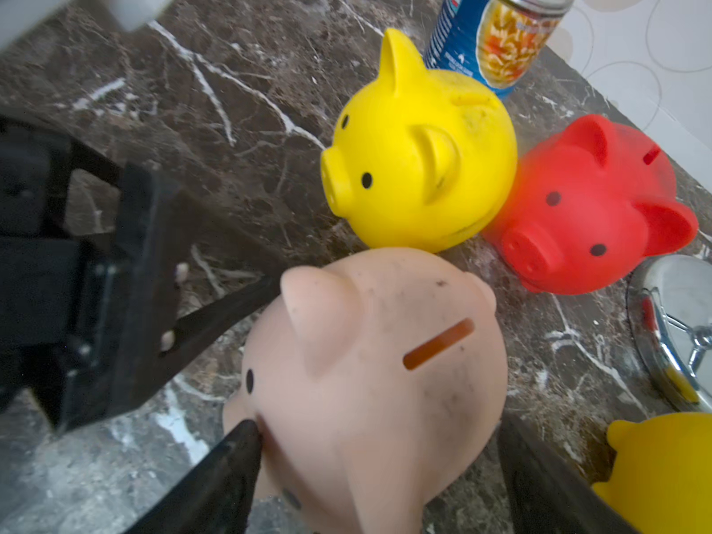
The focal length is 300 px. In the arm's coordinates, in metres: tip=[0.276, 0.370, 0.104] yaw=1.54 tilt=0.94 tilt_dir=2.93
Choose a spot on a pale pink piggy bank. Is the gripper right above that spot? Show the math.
Pale pink piggy bank: at (372, 392)
Going straight down, the gripper lands at: (380, 436)
Offset right in the picture ≈ -0.005 m
Offset up in the picture ≈ 0.011 m
Picture right, in the arm's axes = (cos(yaw), sin(yaw)) = (cos(1.54), sin(1.54)) = (0.031, 1.000)
Picture up, in the arm's axes = (-sin(yaw), cos(yaw)) = (-1.000, 0.031)
Move = offset right * picture right + offset up * picture up = -0.005 * (0.031, 1.000) + 0.011 * (-1.000, 0.031) = (-0.011, -0.005) m
Target = tip + move = (0.276, 0.370) + (-0.011, -0.005) = (0.265, 0.365) m
Distance to move = sqrt((-0.011)^2 + (-0.005)^2) = 0.012 m
Lined up (within 0.02 m)? 0.012 < 0.02, so yes
